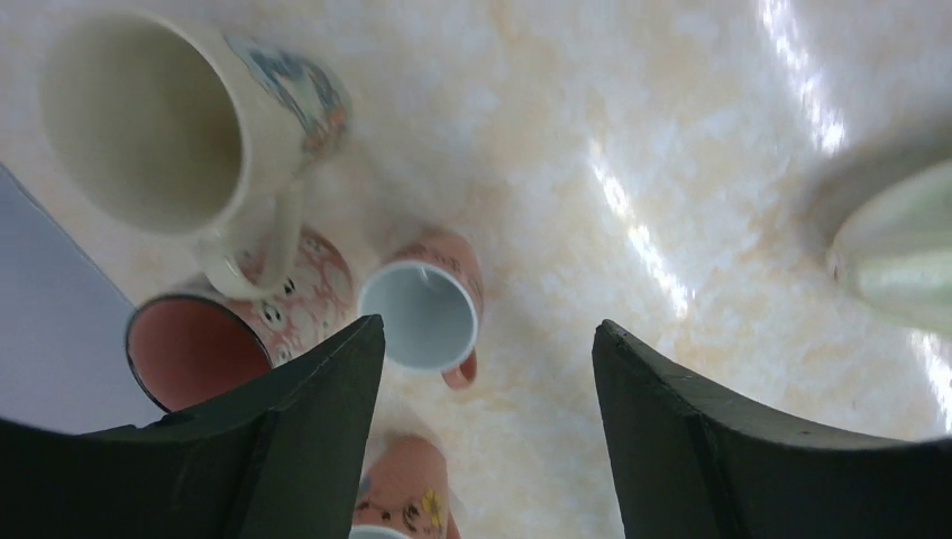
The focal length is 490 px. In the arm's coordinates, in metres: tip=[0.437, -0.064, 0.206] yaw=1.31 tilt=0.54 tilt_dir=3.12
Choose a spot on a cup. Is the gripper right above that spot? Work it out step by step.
Cup: pixel (193, 115)
Spot straight below the gripper: (523, 205)
Error right in the picture ≈ -0.189 m
Error up in the picture ≈ 0.059 m
Picture right, in the arm's axes = (cos(yaw), sin(yaw)) = (cos(1.31), sin(1.31)) = (0.258, 0.966)
Picture up, in the arm's axes = (-sin(yaw), cos(yaw)) = (-0.966, 0.258)
Move = error right × picture right + error up × picture up = -0.189 × (0.258, 0.966) + 0.059 × (-0.966, 0.258) = (-0.106, -0.167) m
Goal = tip + move = (0.437, -0.064) + (-0.106, -0.167) = (0.331, -0.231) m
Length of the move = √((-0.106)² + (-0.167)²) = 0.198 m
Lined up (within 0.02 m)? 0.198 ≥ 0.02, so no
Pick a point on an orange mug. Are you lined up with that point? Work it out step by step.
Orange mug: pixel (421, 291)
Spot straight below the gripper: (523, 205)
Error right in the picture ≈ -0.049 m
Error up in the picture ≈ -0.032 m
Picture right, in the arm's axes = (cos(yaw), sin(yaw)) = (cos(1.31), sin(1.31)) = (0.258, 0.966)
Picture up, in the arm's axes = (-sin(yaw), cos(yaw)) = (-0.966, 0.258)
Move = error right × picture right + error up × picture up = -0.049 × (0.258, 0.966) + (-0.032) × (-0.966, 0.258) = (0.018, -0.056) m
Goal = tip + move = (0.437, -0.064) + (0.018, -0.056) = (0.455, -0.120) m
Length of the move = √(0.018² + (-0.056)²) = 0.059 m
Lined up (within 0.02 m)? 0.059 ≥ 0.02, so no
